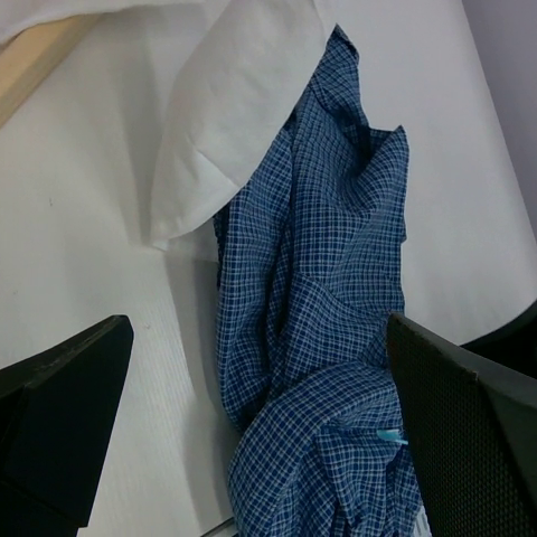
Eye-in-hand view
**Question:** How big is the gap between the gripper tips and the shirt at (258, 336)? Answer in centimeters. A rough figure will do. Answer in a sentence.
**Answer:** From the end effector fingertips to the shirt at (258, 336) it is 21 centimetres.

